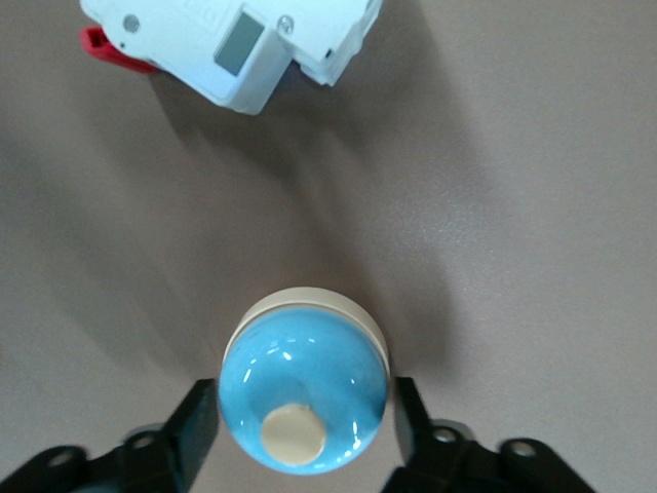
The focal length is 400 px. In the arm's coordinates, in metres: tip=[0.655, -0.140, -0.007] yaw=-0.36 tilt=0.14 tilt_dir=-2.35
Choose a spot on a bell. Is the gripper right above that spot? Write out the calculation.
Bell: at (304, 394)
Going straight down, the gripper lands at: (304, 392)
Error right in the image ≈ 0.006 m
Error up in the image ≈ 0.028 m
Image right, in the arm's axes = (cos(yaw), sin(yaw)) = (cos(-0.36), sin(-0.36)) = (0.936, -0.352)
Image up, in the arm's axes = (-sin(yaw), cos(yaw)) = (0.352, 0.936)
Move = error right × image right + error up × image up = 0.006 × (0.936, -0.352) + 0.028 × (0.352, 0.936) = (0.015, 0.024) m
New position = tip + move = (0.655, -0.140) + (0.015, 0.024) = (0.670, -0.116) m
Length of the move = √(0.015² + 0.024²) = 0.028 m
Lined up (within 0.02 m)? 0.028 ≥ 0.02, so no
